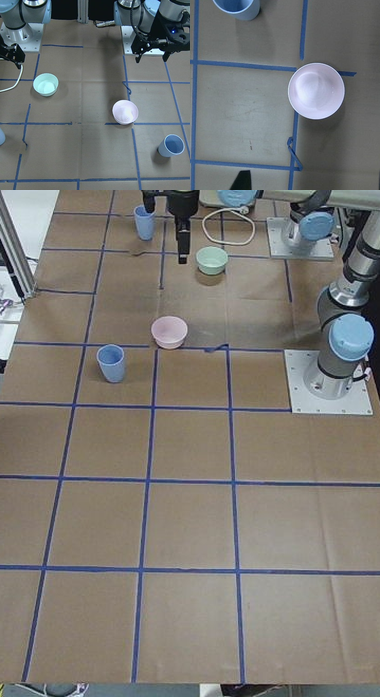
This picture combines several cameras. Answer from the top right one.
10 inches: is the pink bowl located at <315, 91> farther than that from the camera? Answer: yes
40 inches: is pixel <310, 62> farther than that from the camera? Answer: no
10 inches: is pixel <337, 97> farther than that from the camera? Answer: yes
